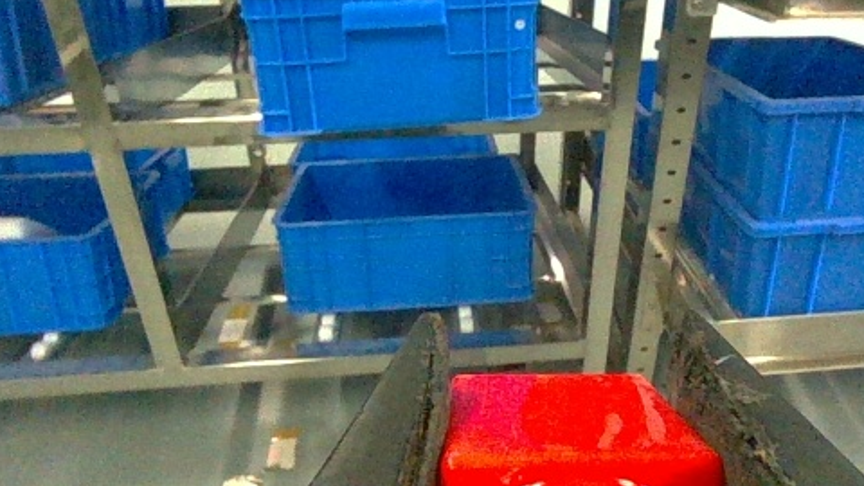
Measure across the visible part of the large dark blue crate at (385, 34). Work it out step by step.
Actual size ~ 30.2 cm
Edges: (250, 42), (536, 26)
Apparent size = sqrt((536 - 250)**2 + (42 - 26)**2) = 286 px
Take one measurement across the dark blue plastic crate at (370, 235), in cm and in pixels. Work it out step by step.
Actual size ~ 39.9 cm
Edges: (280, 240), (532, 228)
Apparent size = sqrt((532 - 280)**2 + (240 - 228)**2) = 252 px
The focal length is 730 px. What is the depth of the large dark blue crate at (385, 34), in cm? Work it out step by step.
Depth = focal length * actual size / apparent size = 730 * 30.2 / 286 = 77.1 cm
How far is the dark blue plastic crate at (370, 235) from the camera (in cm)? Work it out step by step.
Depth = focal length * actual size / apparent size = 730 * 39.9 / 252 = 115.6 cm
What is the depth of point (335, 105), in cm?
78.9
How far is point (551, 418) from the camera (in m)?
0.09
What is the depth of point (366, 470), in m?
0.07
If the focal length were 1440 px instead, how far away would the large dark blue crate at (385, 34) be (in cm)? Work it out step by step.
Depth = focal length * actual size / apparent size = 1440 * 30.2 / 286 = 152.1 cm
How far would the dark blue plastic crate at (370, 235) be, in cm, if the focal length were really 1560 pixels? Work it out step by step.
Depth = focal length * actual size / apparent size = 1560 * 39.9 / 252 = 247.0 cm
